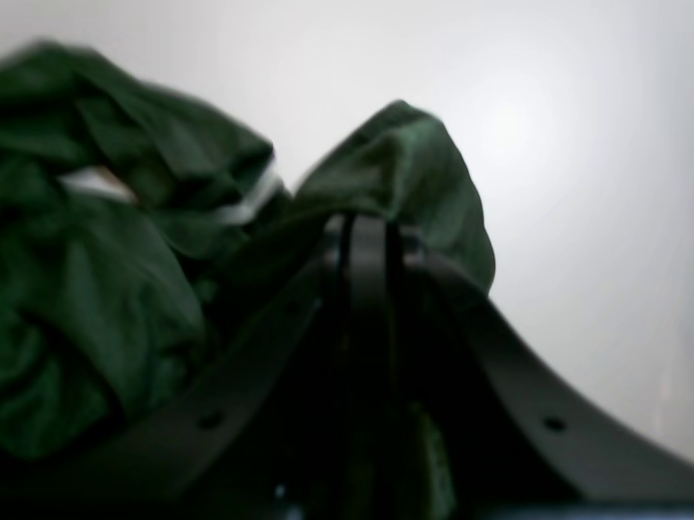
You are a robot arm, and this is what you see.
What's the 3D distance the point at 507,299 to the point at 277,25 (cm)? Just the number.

24.3

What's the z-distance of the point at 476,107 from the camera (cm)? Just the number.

28.6

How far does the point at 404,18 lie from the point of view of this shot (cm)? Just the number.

30.3

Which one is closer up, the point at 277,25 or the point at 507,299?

point at 507,299

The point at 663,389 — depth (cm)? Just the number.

24.1

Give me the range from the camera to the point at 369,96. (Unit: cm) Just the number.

28.8

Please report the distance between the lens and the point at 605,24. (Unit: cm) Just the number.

30.2

